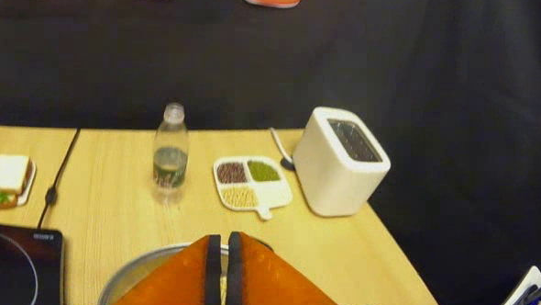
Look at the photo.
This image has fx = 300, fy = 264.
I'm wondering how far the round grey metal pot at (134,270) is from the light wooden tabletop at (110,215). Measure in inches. 6.4
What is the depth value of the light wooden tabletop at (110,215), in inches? 18.4
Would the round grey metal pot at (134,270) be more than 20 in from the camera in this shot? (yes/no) no
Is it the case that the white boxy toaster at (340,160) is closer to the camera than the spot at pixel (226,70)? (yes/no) yes
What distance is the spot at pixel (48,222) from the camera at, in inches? 15.8
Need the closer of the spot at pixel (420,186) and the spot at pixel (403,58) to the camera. spot at pixel (403,58)
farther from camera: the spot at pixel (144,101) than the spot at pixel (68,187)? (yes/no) yes
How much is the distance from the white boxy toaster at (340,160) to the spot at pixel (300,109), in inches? 14.5
